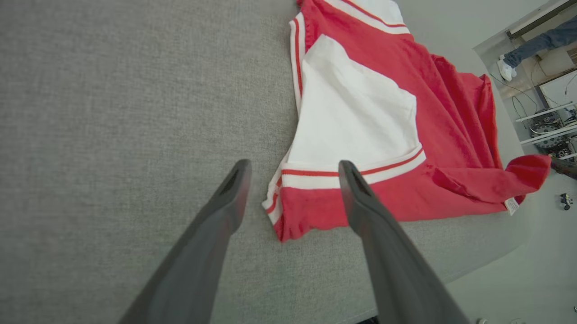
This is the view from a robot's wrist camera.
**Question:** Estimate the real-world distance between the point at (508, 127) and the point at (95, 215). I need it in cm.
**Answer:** 68.6

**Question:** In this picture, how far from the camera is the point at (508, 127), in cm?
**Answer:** 46.4

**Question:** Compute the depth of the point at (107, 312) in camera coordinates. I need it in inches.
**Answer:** 4.1

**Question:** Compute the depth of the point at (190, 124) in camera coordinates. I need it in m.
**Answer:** 0.138

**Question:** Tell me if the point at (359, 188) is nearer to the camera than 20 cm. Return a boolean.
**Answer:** True

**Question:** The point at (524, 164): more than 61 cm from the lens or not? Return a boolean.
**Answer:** False

